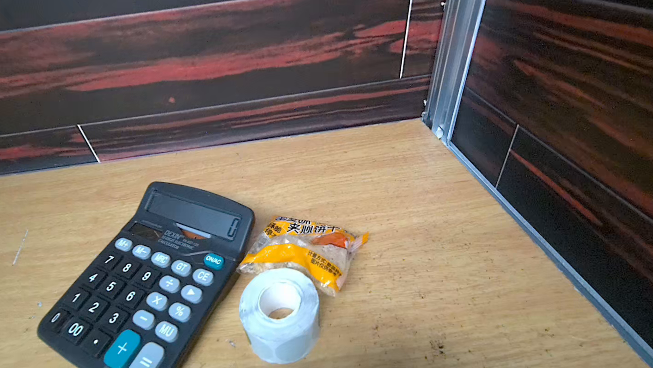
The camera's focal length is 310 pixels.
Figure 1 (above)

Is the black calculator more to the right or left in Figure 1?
left

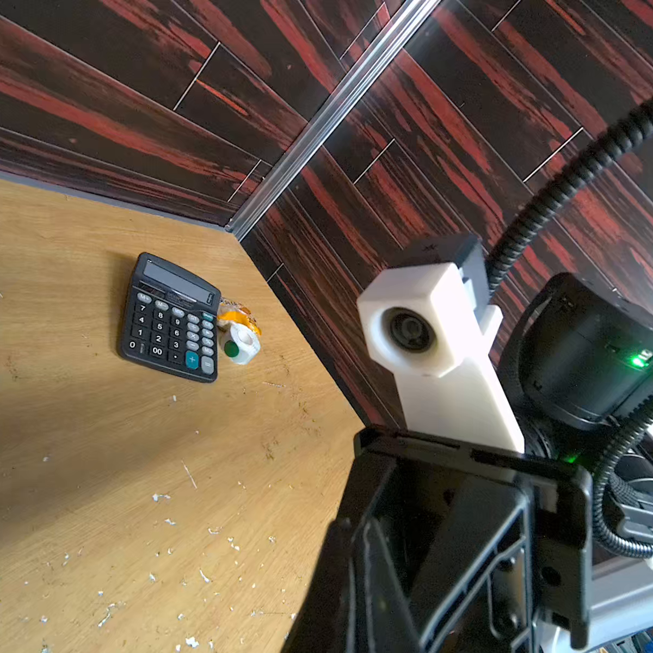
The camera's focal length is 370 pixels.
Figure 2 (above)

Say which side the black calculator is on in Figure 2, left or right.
left

